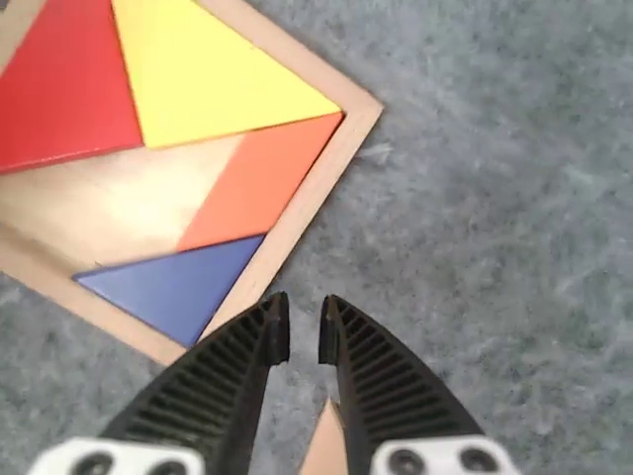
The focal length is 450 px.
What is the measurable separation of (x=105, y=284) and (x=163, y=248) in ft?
0.07

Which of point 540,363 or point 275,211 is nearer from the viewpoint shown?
point 275,211

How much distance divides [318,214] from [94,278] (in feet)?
0.27

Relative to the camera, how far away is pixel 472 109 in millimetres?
171

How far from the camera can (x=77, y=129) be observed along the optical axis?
153 millimetres

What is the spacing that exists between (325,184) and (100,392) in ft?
0.38

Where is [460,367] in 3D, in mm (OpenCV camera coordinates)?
(59, 54, 180)

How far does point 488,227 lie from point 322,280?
0.07m

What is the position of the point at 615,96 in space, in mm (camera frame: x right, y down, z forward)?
(119, -53, 175)

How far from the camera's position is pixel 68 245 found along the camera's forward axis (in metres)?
0.16

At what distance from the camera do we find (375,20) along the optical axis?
165mm

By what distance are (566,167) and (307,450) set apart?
150mm

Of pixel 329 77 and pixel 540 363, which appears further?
pixel 540 363

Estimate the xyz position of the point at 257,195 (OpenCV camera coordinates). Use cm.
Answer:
(-1.9, -1.3, 15.9)

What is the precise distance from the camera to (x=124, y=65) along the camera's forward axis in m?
0.15

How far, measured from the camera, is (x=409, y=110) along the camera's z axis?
0.553ft

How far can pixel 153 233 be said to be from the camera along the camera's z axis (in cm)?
16.3

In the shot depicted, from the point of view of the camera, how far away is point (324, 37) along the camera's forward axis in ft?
0.54

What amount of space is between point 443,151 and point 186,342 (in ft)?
0.39

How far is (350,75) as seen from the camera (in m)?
0.17
